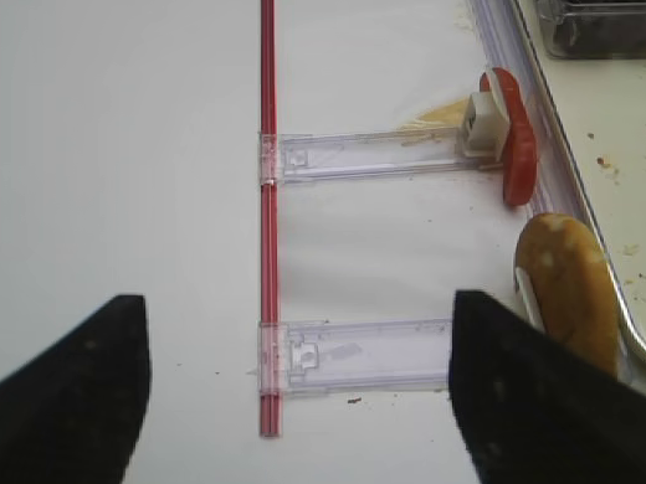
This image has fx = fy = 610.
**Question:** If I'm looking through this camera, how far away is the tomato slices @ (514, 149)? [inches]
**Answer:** 14.2 in

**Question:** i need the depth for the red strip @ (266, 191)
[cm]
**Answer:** 39.4 cm

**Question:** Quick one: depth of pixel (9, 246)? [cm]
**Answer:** 38.2 cm

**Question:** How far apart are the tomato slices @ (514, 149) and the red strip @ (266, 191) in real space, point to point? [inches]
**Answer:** 6.1 in

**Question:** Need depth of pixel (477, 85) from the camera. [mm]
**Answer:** 432 mm

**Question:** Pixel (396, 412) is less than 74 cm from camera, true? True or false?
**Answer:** True

